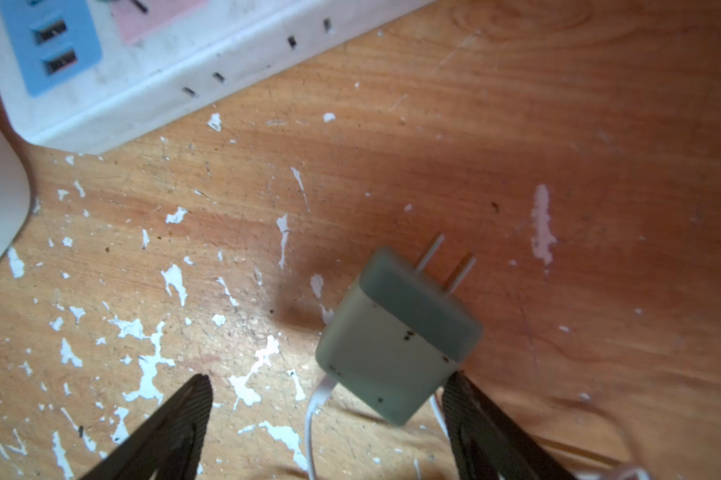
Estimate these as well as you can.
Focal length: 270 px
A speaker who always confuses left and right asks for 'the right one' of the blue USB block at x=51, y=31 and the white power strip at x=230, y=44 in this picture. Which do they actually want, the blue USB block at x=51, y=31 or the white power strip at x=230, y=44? The blue USB block
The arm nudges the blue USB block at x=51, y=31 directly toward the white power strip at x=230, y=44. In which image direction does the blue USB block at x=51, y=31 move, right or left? Right
